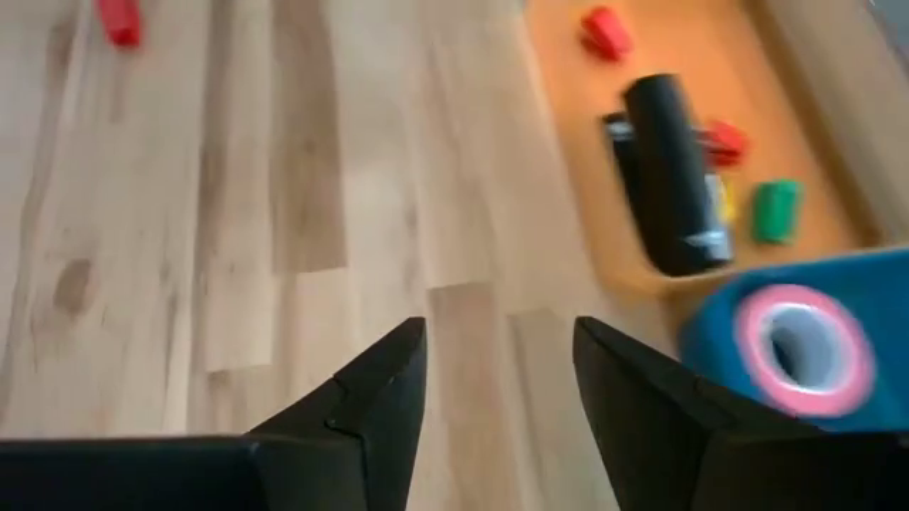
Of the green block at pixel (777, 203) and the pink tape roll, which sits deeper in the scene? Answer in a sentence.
My answer is the green block.
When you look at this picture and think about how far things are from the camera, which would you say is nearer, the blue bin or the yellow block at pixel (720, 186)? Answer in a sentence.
That's the blue bin.
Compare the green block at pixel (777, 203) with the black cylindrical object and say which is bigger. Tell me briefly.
The black cylindrical object, I'd say.
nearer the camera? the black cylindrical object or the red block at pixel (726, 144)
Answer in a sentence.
The black cylindrical object sits closer.
